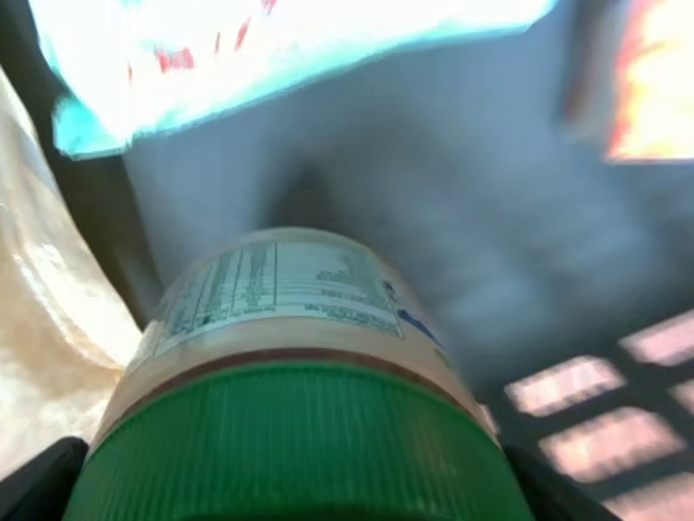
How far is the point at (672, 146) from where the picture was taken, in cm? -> 14.2cm.
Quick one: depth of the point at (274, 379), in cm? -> 6.6cm.
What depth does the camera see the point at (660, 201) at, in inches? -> 6.8in.
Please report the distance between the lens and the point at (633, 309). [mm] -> 179mm.
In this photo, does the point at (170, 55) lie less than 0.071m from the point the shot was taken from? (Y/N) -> N.
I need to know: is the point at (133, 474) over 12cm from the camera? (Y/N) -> N.
